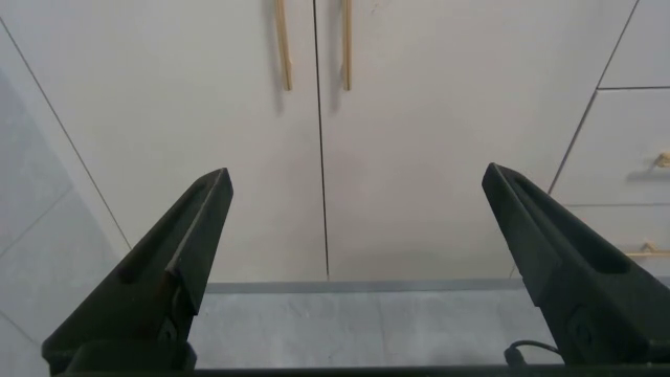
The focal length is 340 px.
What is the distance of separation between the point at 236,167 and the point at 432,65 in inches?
12.59

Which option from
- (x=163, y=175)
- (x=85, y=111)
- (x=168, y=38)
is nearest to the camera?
(x=168, y=38)

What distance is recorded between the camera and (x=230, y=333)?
2.439 feet

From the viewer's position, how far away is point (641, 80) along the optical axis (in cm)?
45.6

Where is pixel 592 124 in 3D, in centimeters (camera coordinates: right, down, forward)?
(37.1, -10.0, 49.6)

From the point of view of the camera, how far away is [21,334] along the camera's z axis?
0.47 m

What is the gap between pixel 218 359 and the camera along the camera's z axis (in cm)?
70.2

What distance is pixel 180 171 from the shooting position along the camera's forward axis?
1.771 ft

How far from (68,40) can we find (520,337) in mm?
928

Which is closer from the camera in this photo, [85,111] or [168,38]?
[168,38]

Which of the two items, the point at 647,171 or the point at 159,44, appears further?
the point at 647,171

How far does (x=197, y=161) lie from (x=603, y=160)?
63.4 cm

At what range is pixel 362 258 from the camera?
0.68 meters

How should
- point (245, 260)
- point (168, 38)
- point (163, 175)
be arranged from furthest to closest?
point (245, 260), point (163, 175), point (168, 38)

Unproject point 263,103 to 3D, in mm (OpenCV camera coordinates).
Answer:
(-99, -123, 471)

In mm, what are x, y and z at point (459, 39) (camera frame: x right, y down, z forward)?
(151, -189, 421)

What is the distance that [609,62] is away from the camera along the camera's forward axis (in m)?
0.44

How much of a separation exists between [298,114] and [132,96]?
22.6 centimetres

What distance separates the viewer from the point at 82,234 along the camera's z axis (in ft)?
1.87

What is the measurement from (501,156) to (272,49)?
0.37m

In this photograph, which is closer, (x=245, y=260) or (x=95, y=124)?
(x=95, y=124)

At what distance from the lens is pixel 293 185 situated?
0.56m

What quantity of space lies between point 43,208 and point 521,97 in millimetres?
704
